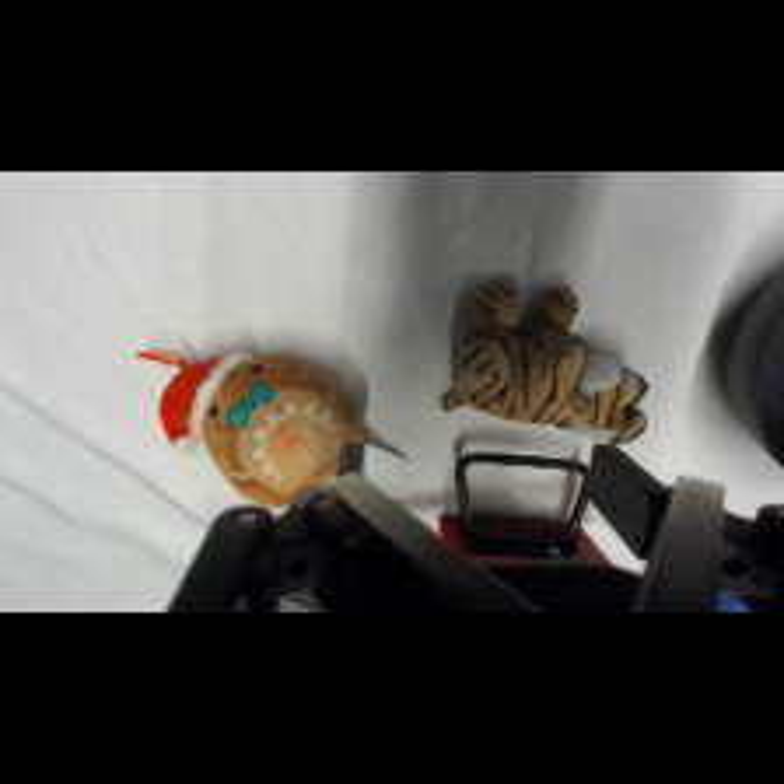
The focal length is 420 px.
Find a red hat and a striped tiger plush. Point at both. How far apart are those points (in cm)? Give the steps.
Red hat: pixel (183, 404), depth ≈ 29.2 cm
Striped tiger plush: pixel (537, 372), depth ≈ 26.7 cm
Difference across the image ≈ 23.6 cm
Depth difference = 29.2 − 26.7 = 2.5 cm
Straight-line distance = √(difference across the image² + depth difference²) = √(23.6² + 2.5²) = 23.7 cm
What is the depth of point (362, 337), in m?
0.323
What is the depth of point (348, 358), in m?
0.328
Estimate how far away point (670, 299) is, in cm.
30.9
